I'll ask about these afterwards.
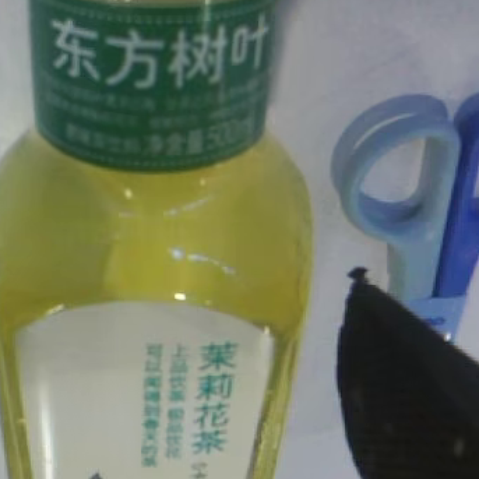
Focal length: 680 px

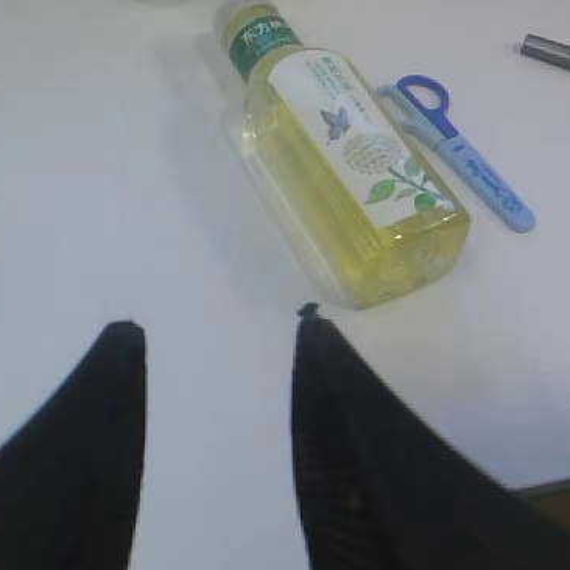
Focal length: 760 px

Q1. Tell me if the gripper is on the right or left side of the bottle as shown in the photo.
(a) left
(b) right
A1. a

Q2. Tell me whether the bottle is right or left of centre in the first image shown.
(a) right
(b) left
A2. b

